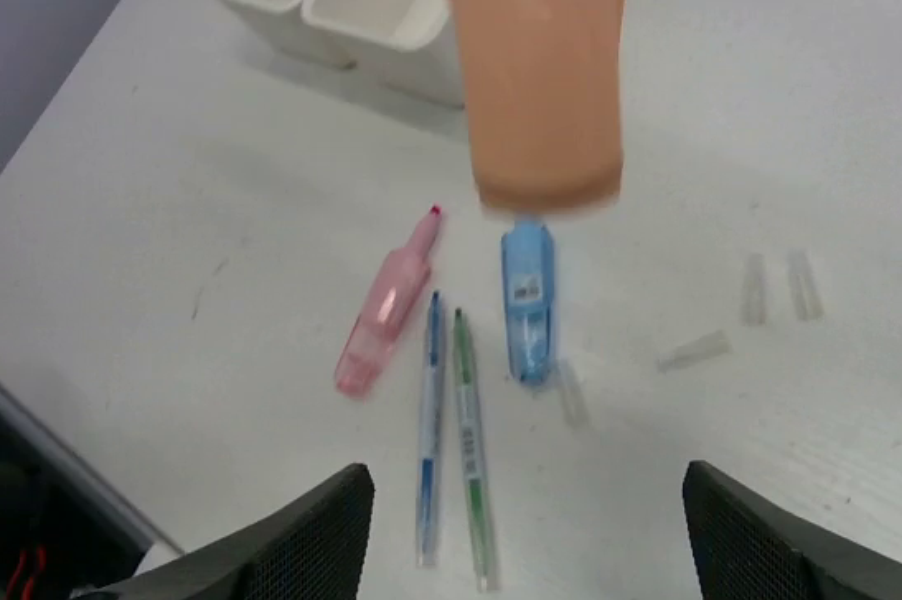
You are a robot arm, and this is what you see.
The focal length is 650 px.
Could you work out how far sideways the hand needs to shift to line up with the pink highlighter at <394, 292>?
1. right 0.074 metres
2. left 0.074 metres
2.
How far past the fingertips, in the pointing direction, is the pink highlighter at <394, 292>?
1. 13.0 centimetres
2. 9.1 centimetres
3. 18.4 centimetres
3.
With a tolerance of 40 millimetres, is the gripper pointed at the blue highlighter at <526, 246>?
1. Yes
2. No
2.
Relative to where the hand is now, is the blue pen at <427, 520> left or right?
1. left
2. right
1.
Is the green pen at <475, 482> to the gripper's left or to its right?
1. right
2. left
2.
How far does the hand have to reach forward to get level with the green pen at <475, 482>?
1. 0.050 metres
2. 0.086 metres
2.
